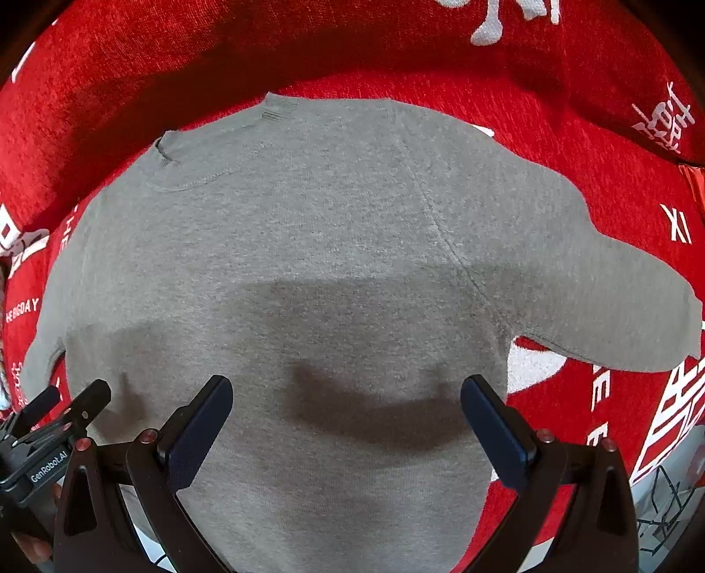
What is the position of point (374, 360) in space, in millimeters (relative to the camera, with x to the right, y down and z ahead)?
(15, 34, 148)

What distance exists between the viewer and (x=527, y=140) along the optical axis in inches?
6.34

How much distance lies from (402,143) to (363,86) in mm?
80

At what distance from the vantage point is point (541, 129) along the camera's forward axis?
0.16 m

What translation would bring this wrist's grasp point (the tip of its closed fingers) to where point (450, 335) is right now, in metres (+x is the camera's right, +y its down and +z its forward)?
(0.056, -0.017, 0.016)

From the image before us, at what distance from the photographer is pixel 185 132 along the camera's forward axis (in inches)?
7.63

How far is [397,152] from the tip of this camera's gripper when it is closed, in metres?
0.14

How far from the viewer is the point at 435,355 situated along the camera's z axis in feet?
0.47

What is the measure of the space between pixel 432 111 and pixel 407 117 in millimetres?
22

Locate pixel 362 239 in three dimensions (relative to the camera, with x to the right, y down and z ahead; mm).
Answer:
(8, -35, 156)

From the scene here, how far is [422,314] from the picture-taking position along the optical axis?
0.486 ft

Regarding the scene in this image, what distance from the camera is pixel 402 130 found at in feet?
0.53

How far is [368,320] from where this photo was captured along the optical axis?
151 millimetres

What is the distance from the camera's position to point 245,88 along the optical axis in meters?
0.18

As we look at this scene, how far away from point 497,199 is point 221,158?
20.5cm

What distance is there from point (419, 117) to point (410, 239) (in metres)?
0.10

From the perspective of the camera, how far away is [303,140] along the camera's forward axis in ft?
0.56

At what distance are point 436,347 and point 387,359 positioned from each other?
0.093 feet

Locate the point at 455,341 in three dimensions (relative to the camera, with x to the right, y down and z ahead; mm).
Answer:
(60, 23, 144)

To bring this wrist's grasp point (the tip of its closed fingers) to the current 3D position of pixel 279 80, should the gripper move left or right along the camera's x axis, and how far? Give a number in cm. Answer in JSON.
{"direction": "left", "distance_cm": 6.2}

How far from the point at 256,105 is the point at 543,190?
24.1cm
